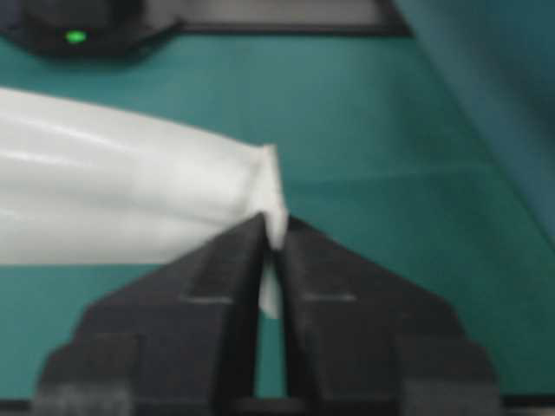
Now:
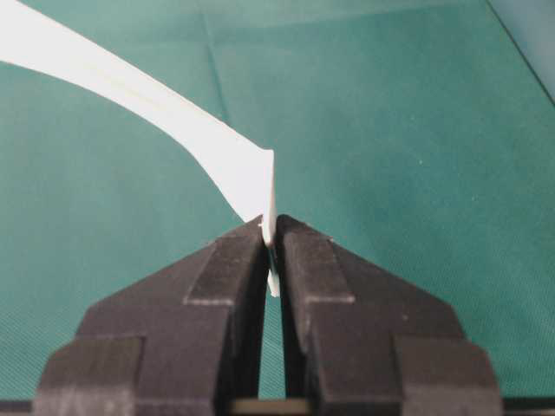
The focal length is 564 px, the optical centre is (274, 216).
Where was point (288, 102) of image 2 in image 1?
hidden
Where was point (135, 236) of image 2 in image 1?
hidden
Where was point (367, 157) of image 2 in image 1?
hidden
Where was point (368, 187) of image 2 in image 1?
hidden
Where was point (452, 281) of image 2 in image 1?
hidden
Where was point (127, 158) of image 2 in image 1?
hidden
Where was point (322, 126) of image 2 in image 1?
hidden
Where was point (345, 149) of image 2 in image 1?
hidden
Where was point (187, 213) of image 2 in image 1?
hidden
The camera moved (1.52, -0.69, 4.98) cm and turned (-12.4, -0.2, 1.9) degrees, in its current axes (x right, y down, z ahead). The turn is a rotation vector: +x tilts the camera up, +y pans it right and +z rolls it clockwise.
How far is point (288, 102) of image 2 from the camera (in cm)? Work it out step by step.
Same point in image 1: hidden, so can't triangulate
Estimated depth ≈ 34.5 cm
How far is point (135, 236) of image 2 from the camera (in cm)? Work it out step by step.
Same point in image 1: hidden, so can't triangulate
Estimated depth ≈ 29.2 cm
